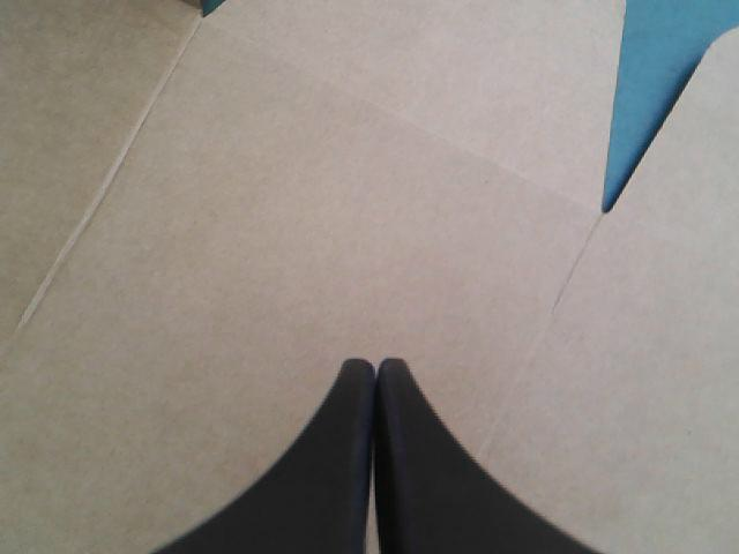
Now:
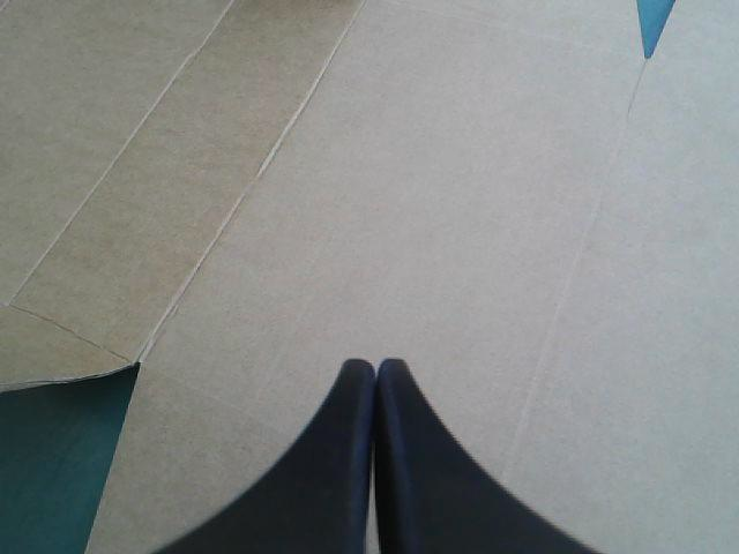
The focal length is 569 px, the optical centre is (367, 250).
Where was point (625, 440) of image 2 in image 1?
out of view
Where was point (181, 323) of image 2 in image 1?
out of view
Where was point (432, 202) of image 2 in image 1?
hidden
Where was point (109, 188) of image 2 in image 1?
out of view
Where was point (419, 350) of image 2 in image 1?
out of view
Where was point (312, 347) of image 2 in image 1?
out of view
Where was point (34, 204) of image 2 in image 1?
out of view
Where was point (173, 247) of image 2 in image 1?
out of view
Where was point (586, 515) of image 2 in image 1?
out of view
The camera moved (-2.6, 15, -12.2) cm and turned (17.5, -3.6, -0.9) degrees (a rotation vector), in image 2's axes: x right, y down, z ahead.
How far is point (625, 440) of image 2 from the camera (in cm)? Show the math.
In image 1: out of view, so can't triangulate
Estimated depth ≈ 25.2 cm
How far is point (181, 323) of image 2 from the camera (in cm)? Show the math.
In image 1: out of view, so can't triangulate
Estimated depth ≈ 30.1 cm
